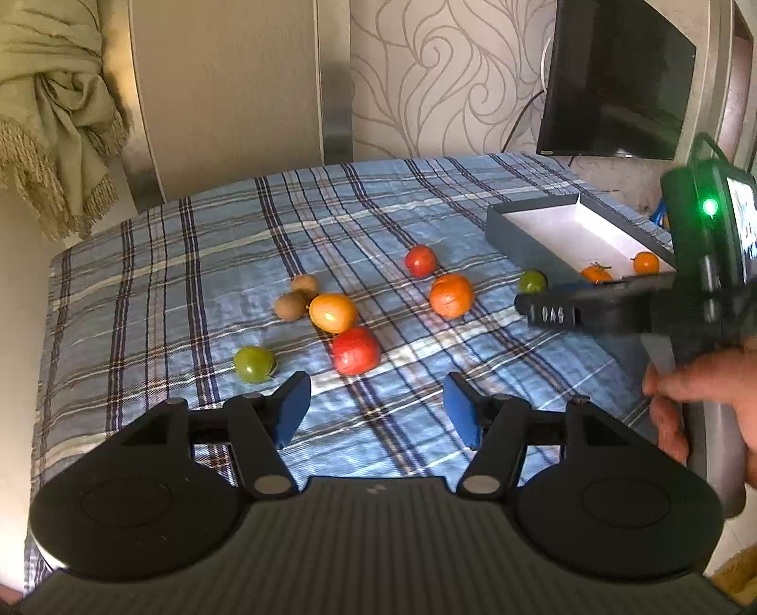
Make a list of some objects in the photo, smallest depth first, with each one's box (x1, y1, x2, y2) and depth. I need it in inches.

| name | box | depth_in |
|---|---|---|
| green lime | [233, 346, 276, 384] | 9.2 |
| red tomato | [332, 326, 381, 375] | 9.4 |
| orange fruit | [308, 293, 358, 334] | 10.7 |
| orange fruit | [429, 274, 475, 319] | 11.1 |
| orange fruit | [581, 263, 613, 283] | 11.4 |
| blue plaid tablecloth | [32, 155, 669, 493] | 12.0 |
| green lime | [518, 270, 547, 294] | 12.2 |
| orange fruit | [632, 251, 660, 274] | 12.9 |
| red tomato | [405, 245, 437, 278] | 12.9 |
| gray box | [485, 193, 675, 383] | 13.5 |

